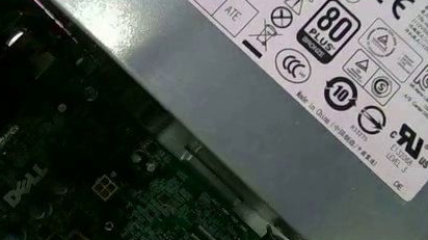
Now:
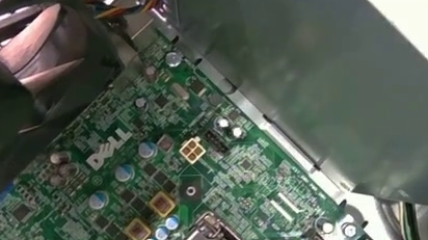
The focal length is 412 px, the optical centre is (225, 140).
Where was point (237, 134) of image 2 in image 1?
[151, 170]
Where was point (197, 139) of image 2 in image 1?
[113, 175]
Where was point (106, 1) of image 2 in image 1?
[6, 43]
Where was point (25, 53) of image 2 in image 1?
out of view
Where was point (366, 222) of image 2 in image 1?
out of view
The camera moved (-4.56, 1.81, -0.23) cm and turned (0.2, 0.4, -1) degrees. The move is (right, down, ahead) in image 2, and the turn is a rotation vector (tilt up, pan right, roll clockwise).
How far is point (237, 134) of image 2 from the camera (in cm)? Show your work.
In image 1: (151, 170)
Lens distortion: small
Corrected for the turn = (151, 170) rotated by (-0.2, -0.4, 1) degrees = (147, 170)
Disparity in x = 147 - 237 = -90 px
Pixels from centre = 147 - 225 = -78 px
Depth = (focal length × move right - pixels from centre × move ahead) / disparity = (412 × (-4.56) - (-78) × (-0.23)) / (-90) = (-1878.72 - 17.94) / (-90) = -1896.66 / (-90) = 21.1 cm
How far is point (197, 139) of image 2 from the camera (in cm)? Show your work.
In image 1: (113, 175)
Lens distortion: small
Corrected for the turn = (113, 175) rotated by (-0.2, -0.4, 1) degrees = (109, 175)
Disparity in x = 109 - 197 = -88 px
Pixels from centre = 109 - 225 = -116 px
Depth = (focal length × move right - pixels from centre × move ahead) / disparity = (412 × (-4.56) - (-116) × (-0.23)) / (-88) = (-1878.72 - 26.68) / (-88) = -1905.4 / (-88) = 21.7 cm
